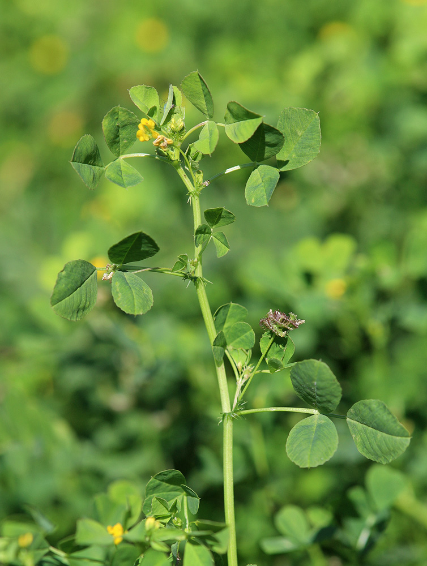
Distance of the green leaflet at column 377, row 431 from camera < 30 cm?
(1) No (2) Yes
-> (2) Yes
At what distance from the camera does the spiny seed pod appear?
(1) 27.2 cm (2) 16.0 cm
-> (2) 16.0 cm
Is the separation between the spot at column 89, row 174 and the camera under 10 cm?
(1) Yes (2) No
-> (2) No
Please report the distance between the lens and the spot at column 175, row 123.
(1) 8.1 cm (2) 16.0 cm
-> (2) 16.0 cm
Estimate how far from the lens the spot at column 393, row 428 is.
(1) 14.9 cm (2) 10.1 cm (3) 6.8 cm
-> (1) 14.9 cm
Find out if the spot at column 286, row 321 is farther than 30 cm from the camera
(1) Yes (2) No
-> (2) No
Calculate the distance from the green leaflet at column 377, row 431 to the spiny seed pod at column 280, row 322.
(1) 0.9 cm (2) 1.6 cm (3) 2.9 cm
-> (3) 2.9 cm
Please determine how far apart the spot at column 175, row 123 and the spot at column 89, row 174 are.
-> 2.1 cm
